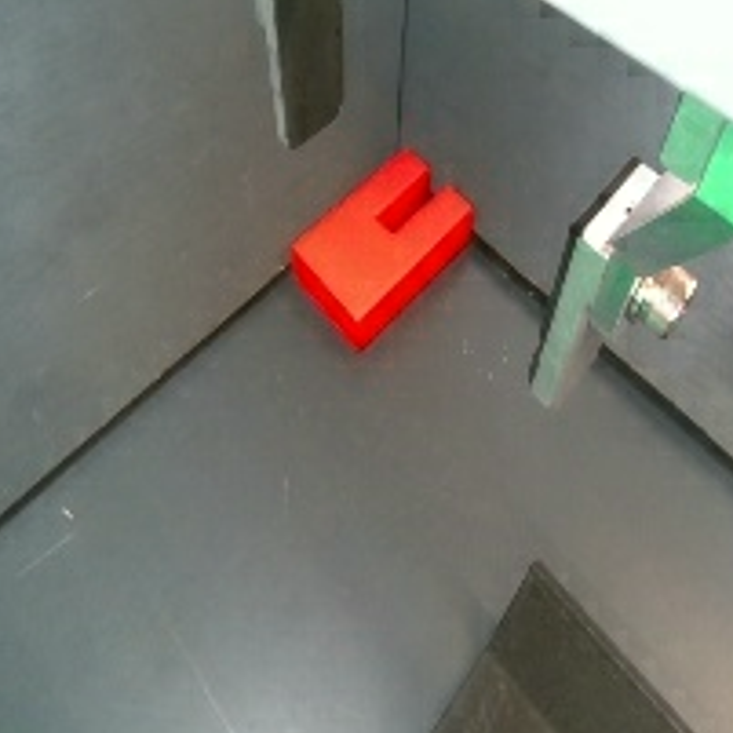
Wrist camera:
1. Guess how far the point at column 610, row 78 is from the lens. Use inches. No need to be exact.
13 inches
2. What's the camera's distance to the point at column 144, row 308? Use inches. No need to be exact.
13 inches
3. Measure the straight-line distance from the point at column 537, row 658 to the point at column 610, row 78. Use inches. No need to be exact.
10 inches
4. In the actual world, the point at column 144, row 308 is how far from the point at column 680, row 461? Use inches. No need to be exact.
12 inches
